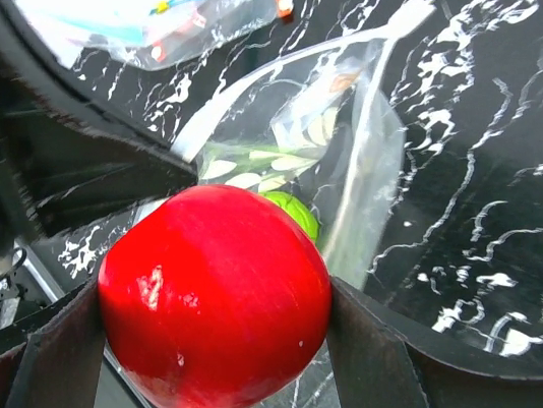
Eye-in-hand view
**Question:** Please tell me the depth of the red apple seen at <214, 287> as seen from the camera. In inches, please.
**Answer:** approximately 4.3 inches

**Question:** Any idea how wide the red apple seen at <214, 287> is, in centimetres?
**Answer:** approximately 7.2 centimetres

